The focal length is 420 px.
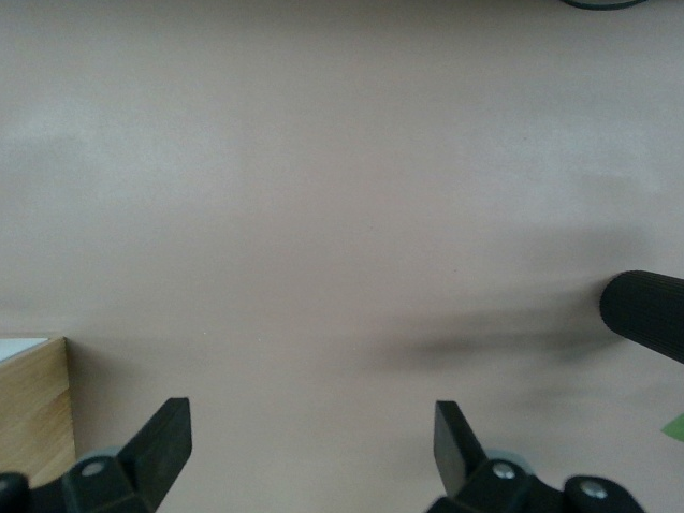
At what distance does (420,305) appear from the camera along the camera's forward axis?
577mm

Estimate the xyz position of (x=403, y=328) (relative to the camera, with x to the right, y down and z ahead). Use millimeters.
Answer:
(86, 101, 581)

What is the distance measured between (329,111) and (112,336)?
1.404 ft

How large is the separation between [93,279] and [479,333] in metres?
0.538

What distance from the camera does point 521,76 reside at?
54.3 centimetres

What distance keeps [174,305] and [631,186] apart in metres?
0.649

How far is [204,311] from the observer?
0.573 m

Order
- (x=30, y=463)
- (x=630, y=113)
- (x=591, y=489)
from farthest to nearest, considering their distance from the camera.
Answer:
(x=630, y=113) → (x=30, y=463) → (x=591, y=489)

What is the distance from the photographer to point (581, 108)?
549mm

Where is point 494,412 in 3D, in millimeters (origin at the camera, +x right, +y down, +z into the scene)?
(222, 227, 598)

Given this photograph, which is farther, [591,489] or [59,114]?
[59,114]

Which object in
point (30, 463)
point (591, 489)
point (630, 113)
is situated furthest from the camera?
point (630, 113)

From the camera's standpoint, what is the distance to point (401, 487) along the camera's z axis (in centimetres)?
61.0

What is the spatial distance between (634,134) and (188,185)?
23.71 inches

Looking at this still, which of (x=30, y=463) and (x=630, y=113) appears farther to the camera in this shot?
(x=630, y=113)

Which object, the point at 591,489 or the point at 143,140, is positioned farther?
the point at 143,140

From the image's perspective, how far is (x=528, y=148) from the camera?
21.81 inches

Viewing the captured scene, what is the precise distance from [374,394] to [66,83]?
585 mm

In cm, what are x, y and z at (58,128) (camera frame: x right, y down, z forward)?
(-37.0, -16.7, 53.9)

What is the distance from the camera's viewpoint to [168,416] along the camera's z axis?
144 mm

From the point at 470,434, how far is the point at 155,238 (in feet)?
1.717

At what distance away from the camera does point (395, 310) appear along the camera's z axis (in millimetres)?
578

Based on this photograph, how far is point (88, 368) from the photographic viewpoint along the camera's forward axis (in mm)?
579
